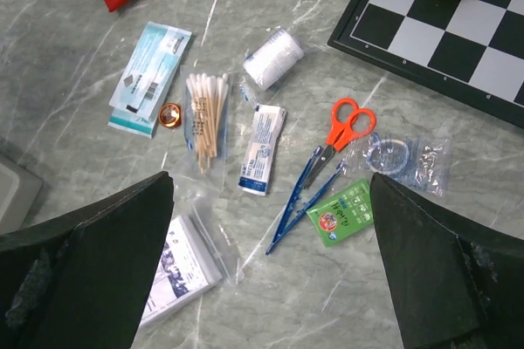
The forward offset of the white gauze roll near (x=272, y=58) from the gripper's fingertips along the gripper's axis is 17.4 cm.
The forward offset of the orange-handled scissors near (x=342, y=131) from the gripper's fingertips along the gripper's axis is 12.3 cm.
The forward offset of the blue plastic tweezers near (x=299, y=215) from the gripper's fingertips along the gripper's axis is 6.2 cm.
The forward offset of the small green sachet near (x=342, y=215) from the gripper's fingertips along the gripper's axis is 5.2 cm.
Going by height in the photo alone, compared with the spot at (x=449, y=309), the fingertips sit higher.
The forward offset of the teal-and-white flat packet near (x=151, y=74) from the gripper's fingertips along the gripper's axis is 20.2 cm.
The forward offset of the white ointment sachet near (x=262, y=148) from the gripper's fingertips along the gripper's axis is 11.6 cm.
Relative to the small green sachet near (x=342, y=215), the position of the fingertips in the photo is higher.
